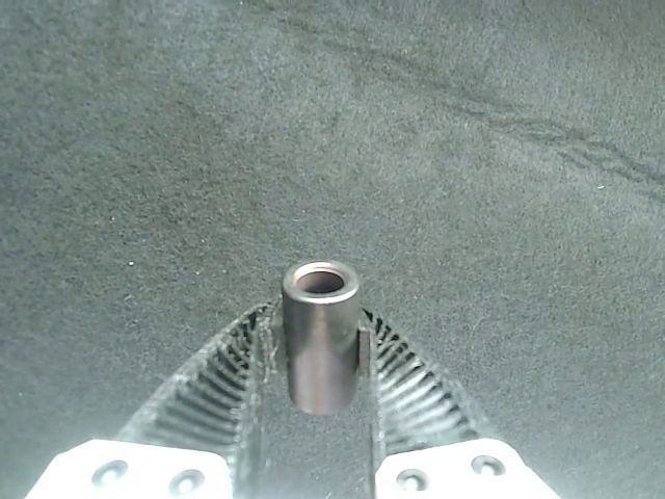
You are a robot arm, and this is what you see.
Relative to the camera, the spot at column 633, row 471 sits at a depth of 8.6 inches.
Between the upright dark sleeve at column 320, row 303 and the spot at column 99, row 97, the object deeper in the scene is the spot at column 99, row 97.
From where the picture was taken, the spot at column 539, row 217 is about 8.3 inches away.
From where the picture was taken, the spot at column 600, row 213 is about 8.7 inches away.
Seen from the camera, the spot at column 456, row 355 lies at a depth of 7.8 inches.
